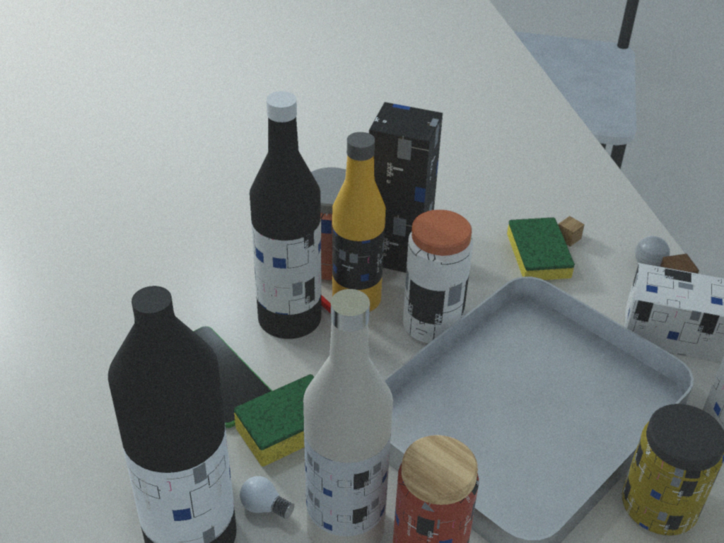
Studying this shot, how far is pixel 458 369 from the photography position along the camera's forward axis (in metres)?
1.102

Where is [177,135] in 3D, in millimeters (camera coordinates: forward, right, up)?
(1443, -273, 202)

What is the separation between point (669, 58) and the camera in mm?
3276

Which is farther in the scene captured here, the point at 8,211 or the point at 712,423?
the point at 8,211

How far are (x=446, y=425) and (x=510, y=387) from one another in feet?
0.305

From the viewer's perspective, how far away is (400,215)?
3.833 feet

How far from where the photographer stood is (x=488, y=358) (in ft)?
3.660

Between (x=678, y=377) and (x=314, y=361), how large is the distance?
0.408m

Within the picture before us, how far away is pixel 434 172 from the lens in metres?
1.168

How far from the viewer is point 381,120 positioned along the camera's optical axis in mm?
1117

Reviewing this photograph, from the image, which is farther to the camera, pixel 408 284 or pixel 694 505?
pixel 408 284

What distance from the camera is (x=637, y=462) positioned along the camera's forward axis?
3.031 ft

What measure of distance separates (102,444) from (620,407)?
557 mm

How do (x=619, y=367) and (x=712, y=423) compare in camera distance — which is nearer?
(x=712, y=423)

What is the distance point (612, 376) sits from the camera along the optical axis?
1100mm

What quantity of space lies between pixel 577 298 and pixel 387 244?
0.798 feet

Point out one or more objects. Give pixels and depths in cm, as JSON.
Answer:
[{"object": "sponge", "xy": [540, 248], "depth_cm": 123.0}, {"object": "bottle", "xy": [358, 224], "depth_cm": 107.7}]

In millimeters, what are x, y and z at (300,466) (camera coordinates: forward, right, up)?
(1001, -63, -201)
